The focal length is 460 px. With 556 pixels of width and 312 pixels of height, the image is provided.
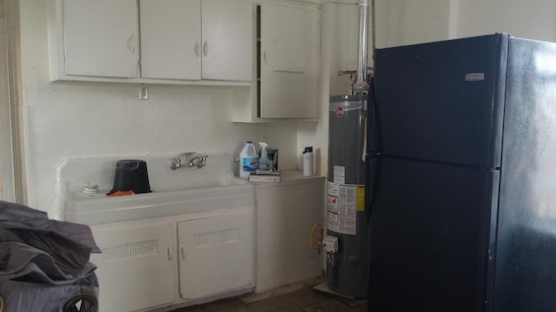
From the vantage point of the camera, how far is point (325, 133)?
352 centimetres

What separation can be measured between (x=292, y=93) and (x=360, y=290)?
150 centimetres

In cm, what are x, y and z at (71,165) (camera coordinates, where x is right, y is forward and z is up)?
(-130, 294, -6)

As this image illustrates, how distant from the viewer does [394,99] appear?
2.15 metres

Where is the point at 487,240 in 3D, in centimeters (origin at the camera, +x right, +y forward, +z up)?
(83, 179, -34)

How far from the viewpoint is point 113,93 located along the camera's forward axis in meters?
3.08

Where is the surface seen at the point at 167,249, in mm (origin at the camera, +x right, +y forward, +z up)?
(-683, 2851, -578)

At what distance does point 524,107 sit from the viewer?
1821 millimetres

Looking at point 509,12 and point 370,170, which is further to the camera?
point 509,12

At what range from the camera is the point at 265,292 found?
3265 mm

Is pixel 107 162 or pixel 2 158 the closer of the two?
pixel 107 162

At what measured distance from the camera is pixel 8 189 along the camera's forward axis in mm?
3927

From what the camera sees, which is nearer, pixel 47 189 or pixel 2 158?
pixel 47 189

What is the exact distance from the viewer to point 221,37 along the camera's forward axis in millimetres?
3101

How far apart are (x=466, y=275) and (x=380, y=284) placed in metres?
0.51

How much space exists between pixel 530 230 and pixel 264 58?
6.77 feet

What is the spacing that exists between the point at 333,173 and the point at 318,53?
0.96 m

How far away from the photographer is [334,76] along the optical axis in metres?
3.49

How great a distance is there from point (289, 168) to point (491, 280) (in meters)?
2.20

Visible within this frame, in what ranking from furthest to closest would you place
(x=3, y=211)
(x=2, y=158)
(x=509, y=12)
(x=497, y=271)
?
1. (x=2, y=158)
2. (x=509, y=12)
3. (x=497, y=271)
4. (x=3, y=211)

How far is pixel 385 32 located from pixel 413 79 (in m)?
1.69

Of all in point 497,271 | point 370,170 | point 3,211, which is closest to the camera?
point 3,211

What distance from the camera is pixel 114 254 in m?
2.70
